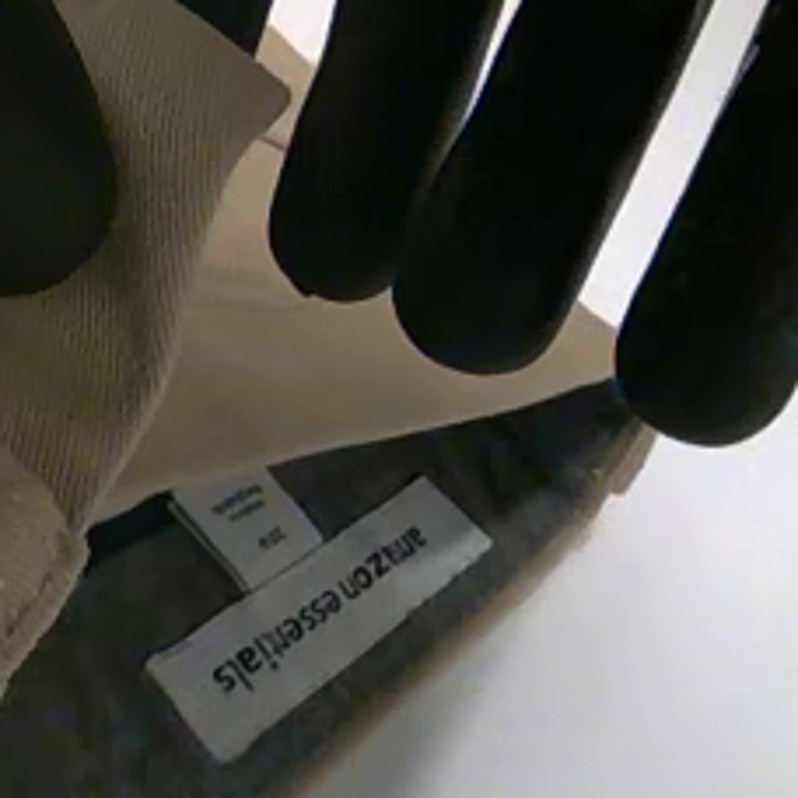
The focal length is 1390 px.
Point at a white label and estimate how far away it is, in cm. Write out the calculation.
Pixel: (306, 624)
Endpoints: (292, 571), (355, 655)
Size in pixels = sqrt((355 - 292)**2 + (655 - 571)**2) = 105 px
Actual size ~ 1.6 cm
Depth = focal length * actual size / size in pixels = 1390 * 1.6 / 105 = 21.2 cm
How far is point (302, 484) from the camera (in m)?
0.222
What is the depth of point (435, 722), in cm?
20.5
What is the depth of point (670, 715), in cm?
23.0
